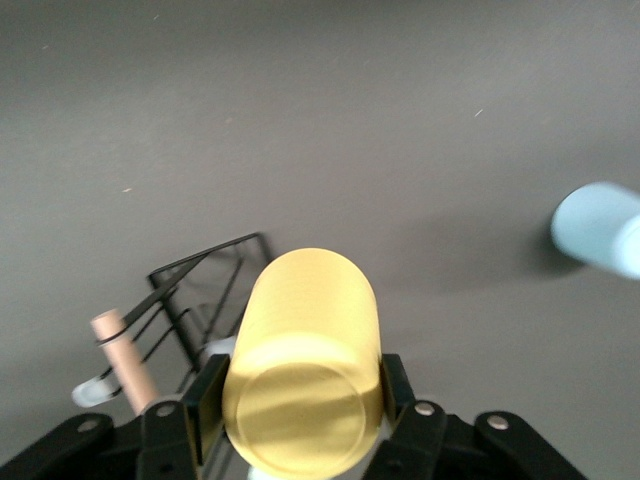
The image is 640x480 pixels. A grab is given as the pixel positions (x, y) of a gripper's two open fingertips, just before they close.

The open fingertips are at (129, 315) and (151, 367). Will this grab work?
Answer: No

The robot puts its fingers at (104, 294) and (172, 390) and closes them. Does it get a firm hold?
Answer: Yes

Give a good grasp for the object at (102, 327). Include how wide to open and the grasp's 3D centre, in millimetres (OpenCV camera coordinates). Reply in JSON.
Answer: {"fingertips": [[120, 291], [159, 389]], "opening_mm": 78, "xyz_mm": [-129, 71, 273]}

